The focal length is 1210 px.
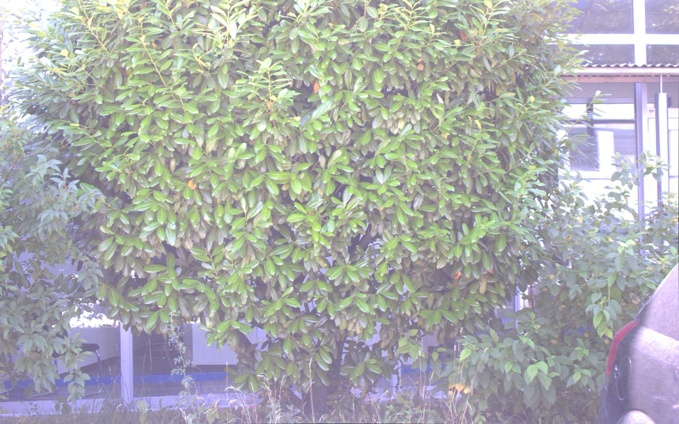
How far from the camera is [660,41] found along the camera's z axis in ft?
37.1

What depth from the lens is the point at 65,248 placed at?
22.2ft

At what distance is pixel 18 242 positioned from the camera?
6263mm

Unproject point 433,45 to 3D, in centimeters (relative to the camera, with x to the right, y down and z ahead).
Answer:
(52, -88, 656)

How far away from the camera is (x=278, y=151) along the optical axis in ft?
21.4

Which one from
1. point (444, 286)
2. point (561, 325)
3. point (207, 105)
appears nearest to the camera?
point (207, 105)

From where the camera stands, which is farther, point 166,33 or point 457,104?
point 457,104

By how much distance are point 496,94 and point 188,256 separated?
2044 mm

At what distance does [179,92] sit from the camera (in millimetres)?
6555

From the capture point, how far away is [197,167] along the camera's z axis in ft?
21.8

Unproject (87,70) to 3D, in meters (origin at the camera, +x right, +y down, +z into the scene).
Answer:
(-1.44, -0.79, 7.02)

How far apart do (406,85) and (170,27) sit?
133 centimetres

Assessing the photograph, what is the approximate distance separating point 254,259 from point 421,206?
3.29 ft

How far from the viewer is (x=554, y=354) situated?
763 cm

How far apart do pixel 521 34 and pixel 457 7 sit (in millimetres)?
924

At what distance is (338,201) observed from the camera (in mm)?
6637

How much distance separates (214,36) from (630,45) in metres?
5.70

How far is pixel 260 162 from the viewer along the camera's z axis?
6444mm

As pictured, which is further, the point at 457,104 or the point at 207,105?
the point at 457,104

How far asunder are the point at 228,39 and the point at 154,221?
42.2 inches

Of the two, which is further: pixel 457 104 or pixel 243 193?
pixel 457 104

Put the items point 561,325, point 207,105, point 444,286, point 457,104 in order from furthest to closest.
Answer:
point 561,325 → point 444,286 → point 457,104 → point 207,105

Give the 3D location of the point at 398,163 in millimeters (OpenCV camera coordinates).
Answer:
(334, -245, 6674)
